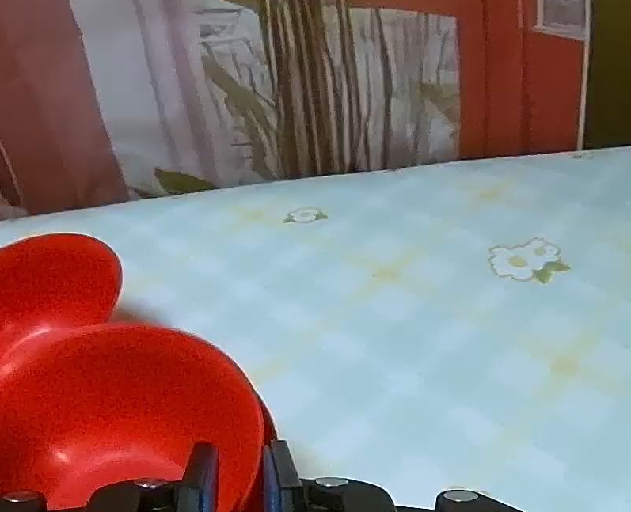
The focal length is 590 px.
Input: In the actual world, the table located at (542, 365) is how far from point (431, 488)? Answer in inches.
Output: roughly 3.3 inches
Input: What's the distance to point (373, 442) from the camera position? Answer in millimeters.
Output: roughly 233 millimeters
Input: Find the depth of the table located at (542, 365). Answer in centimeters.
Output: roughly 25.6 centimeters
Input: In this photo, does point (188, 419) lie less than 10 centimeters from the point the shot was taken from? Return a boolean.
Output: false
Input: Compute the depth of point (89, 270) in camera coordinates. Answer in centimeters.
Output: roughly 27.9 centimeters
